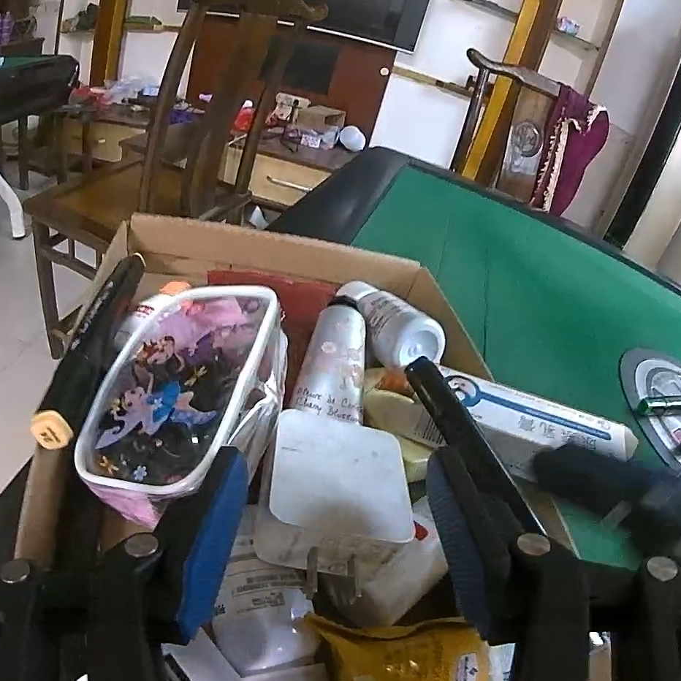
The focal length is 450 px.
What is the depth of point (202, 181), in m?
0.886
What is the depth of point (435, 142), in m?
2.116
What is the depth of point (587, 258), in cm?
58.7
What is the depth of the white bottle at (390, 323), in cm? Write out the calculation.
Actual size ≈ 3.0 cm
Endpoints: (373, 349), (405, 301)
Size in the image = √((405 − 373)² + (349 − 301)²) = 58 px
Distance from the camera = focal length × actual size ÷ size in the image = 450 × 3.0 ÷ 58 = 23.3 cm
